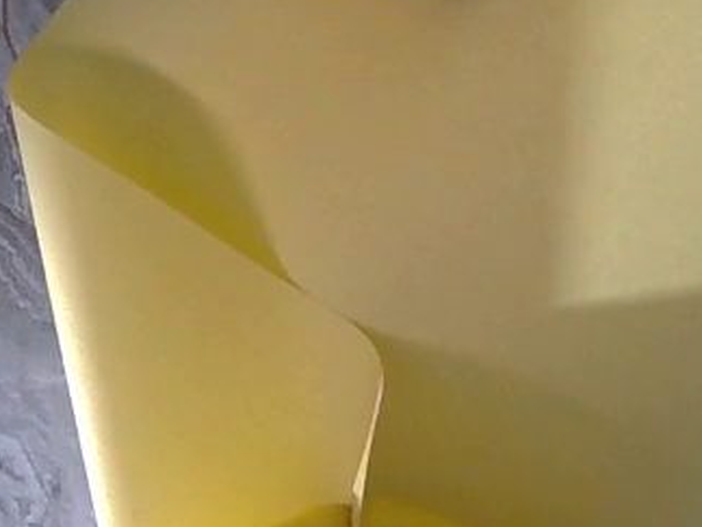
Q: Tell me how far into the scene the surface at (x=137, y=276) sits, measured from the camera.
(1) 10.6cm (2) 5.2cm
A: (1) 10.6cm
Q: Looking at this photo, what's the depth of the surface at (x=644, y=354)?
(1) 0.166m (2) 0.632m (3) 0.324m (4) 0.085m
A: (4) 0.085m
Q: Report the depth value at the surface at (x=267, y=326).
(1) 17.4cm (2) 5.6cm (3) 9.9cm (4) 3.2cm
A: (3) 9.9cm
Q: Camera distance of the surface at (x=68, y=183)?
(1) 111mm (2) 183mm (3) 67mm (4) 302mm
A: (1) 111mm
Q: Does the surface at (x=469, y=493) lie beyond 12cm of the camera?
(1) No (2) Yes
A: (1) No
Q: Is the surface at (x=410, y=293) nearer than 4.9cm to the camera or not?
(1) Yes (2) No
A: (2) No
